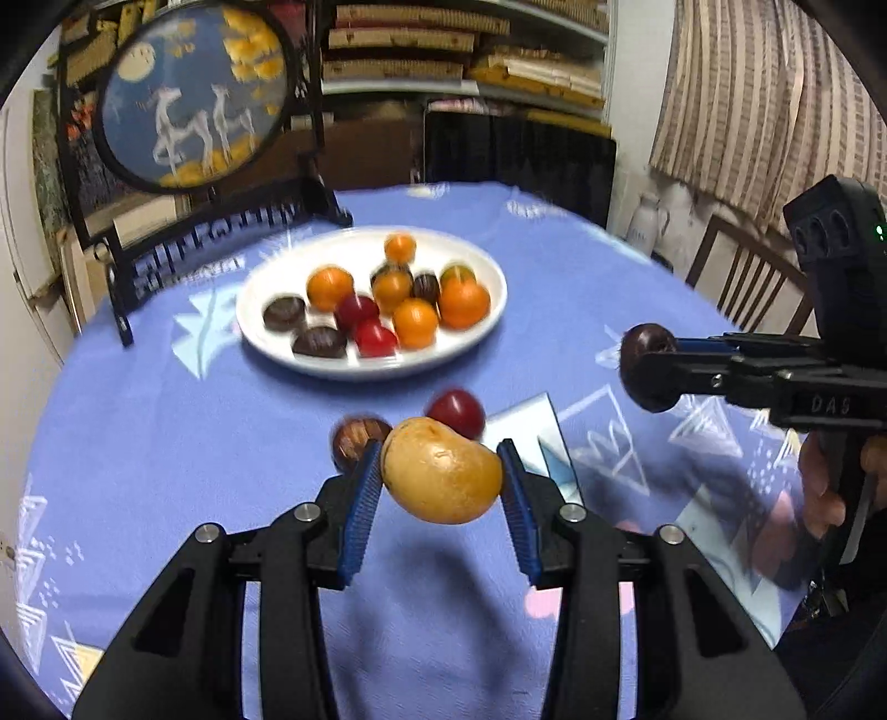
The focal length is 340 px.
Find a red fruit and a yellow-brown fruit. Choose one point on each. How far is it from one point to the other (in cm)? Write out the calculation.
Red fruit: at (456, 413), depth ≈ 19.9 cm
Yellow-brown fruit: at (441, 471), depth ≈ 9.9 cm
Difference across the image ≈ 1.0 cm
Depth difference = 19.9 - 9.9 = 10.0 cm
Total distance = sqrt(difference across the image^2 + depth difference^2) = sqrt(1.0^2 + 10.0^2) = 10.0 cm
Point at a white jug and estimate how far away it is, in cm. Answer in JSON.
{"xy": [649, 227], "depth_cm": 119.5}
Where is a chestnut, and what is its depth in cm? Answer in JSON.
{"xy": [646, 369], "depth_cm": 13.4}
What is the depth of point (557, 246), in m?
0.472
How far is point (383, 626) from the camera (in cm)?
13.2
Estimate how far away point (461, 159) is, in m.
1.112
